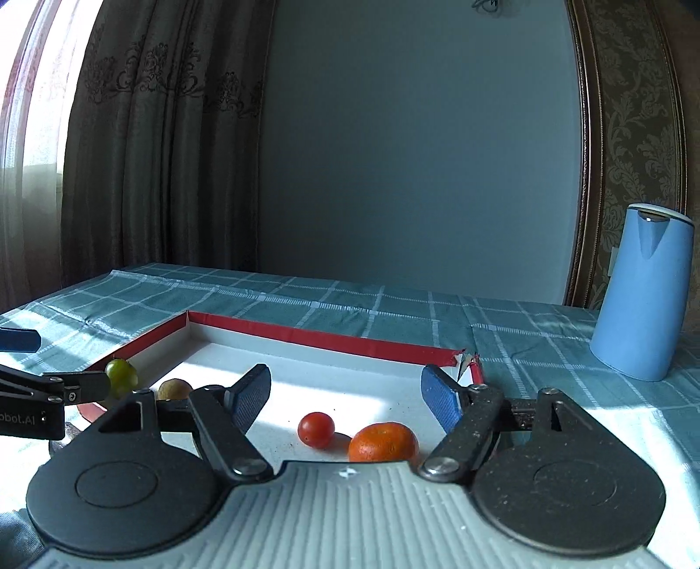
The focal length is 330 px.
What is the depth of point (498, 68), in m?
0.82
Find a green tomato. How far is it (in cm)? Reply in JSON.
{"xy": [122, 376], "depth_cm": 22.6}
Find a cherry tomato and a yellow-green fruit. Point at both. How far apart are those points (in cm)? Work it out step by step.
Cherry tomato: at (317, 427), depth ≈ 21.5 cm
Yellow-green fruit: at (173, 388), depth ≈ 22.8 cm
Offset across the image ≈ 11.9 cm
Depth offset = 22.8 − 21.5 = 1.3 cm
Straight-line distance = √(offset across the image² + depth offset²) = √(11.9² + 1.3²) = 12.0 cm
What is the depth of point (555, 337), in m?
0.43
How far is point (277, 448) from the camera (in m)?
0.21
